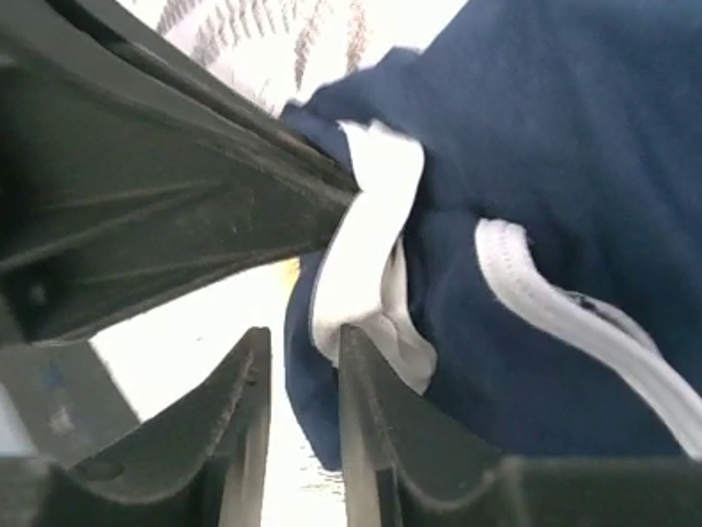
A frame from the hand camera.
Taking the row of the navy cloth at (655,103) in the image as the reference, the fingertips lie below it.
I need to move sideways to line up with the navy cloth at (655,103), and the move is 59 mm to the right.
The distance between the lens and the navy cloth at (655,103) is 115 mm.
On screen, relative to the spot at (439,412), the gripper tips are higher.
